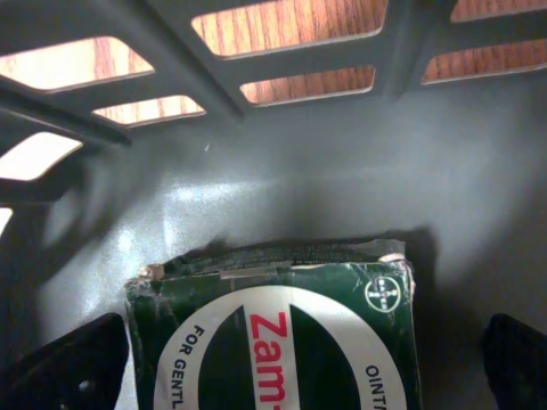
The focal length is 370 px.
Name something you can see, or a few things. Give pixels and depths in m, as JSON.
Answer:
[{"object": "dark grey basket", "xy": [528, 171], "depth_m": 0.088}]

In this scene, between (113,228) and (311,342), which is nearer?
(311,342)

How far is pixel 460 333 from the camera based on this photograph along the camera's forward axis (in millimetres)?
94

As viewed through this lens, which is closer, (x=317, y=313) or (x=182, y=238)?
(x=317, y=313)

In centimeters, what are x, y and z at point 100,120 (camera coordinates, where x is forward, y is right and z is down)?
(8.1, -3.6, -1.8)

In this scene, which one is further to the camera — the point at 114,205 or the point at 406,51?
the point at 114,205

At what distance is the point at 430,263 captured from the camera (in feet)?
0.309

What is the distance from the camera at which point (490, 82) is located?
78mm

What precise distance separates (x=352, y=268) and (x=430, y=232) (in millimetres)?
31

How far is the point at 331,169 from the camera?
3.75 inches

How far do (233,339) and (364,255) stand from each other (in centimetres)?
3.4

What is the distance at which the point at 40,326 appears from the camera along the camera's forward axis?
10.9 centimetres

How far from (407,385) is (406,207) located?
4.2cm

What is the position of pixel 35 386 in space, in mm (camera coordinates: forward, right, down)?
(68, -42, 32)

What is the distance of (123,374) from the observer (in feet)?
0.326

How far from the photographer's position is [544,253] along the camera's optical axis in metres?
0.089

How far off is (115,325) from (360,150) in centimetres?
7.5

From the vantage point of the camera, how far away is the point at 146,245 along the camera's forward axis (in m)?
0.107
